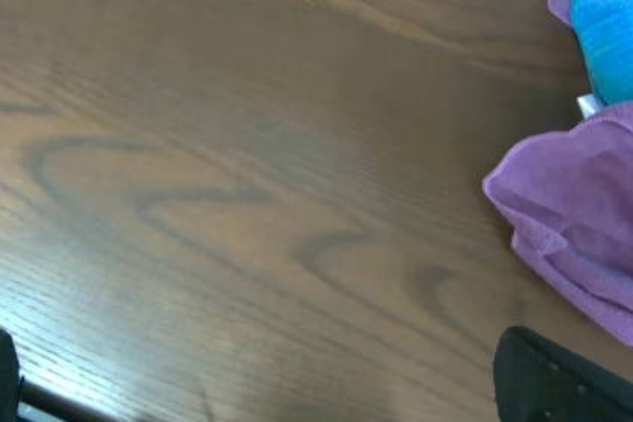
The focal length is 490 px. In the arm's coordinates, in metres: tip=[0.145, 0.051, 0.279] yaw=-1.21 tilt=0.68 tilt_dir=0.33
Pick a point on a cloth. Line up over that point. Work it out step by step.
Cloth: pixel (612, 193)
Spot straight below the gripper: (241, 328)
Gap right in the image ~ 0.283 m
Gap up in the image ~ 0.101 m
Image right, in the arm's axes = (cos(yaw), sin(yaw)) = (cos(-1.21), sin(-1.21)) = (0.353, -0.936)
Image up, in the arm's axes = (-sin(yaw), cos(yaw)) = (0.936, 0.353)
Move = gap right * image right + gap up * image up = 0.283 * (0.353, -0.936) + 0.101 * (0.936, 0.353) = (0.194, -0.229) m
Target = tip + move = (0.145, 0.051) + (0.194, -0.229) = (0.339, -0.178) m
Length of the move = sqrt(0.194**2 + (-0.229)**2) = 0.300 m
Lined up before moving (within 0.02 m)? 0.300 >= 0.02, so no
